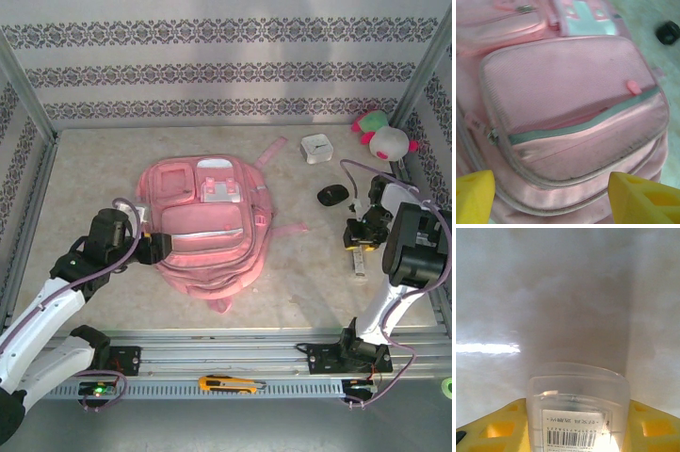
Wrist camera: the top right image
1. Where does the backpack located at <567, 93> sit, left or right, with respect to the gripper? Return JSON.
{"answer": "right"}
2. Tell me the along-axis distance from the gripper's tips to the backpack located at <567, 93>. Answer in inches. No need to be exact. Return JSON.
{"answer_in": 4}
